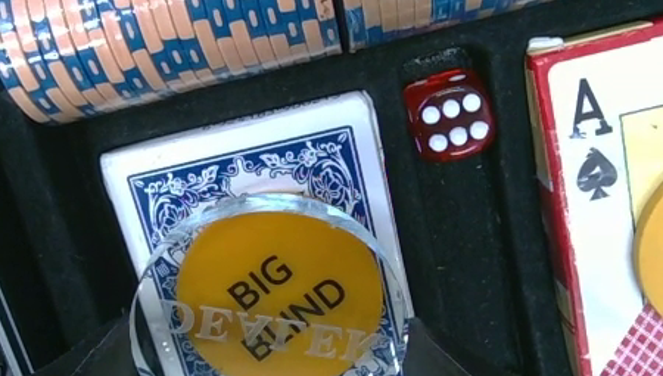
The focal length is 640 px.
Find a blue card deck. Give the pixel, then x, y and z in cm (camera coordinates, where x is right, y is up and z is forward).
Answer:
[237, 155], at (-2.2, 0.8, 14.8)

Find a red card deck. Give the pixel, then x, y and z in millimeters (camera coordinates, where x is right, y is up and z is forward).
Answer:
(603, 251), at (63, -15, 154)

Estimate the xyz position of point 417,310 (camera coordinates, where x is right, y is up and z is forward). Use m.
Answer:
(0.022, -0.031, 0.166)

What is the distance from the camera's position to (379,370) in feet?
0.52

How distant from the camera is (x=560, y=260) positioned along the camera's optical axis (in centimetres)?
15.8

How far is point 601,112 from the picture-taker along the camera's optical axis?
0.474 ft

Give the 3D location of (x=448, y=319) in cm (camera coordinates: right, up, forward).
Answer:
(3.0, -3.4, 17.2)

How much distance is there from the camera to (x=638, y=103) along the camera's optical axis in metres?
0.14

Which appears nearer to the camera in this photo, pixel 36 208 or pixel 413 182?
pixel 36 208

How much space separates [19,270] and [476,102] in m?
0.11

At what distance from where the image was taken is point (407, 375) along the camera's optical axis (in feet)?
0.43

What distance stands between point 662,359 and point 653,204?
1.62 inches

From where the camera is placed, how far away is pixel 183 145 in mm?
147

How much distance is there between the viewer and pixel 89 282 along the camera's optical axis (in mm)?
143

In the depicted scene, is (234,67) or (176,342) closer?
(234,67)

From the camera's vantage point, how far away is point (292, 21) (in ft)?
0.40

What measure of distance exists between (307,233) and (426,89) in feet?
0.14

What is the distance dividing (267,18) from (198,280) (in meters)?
0.06
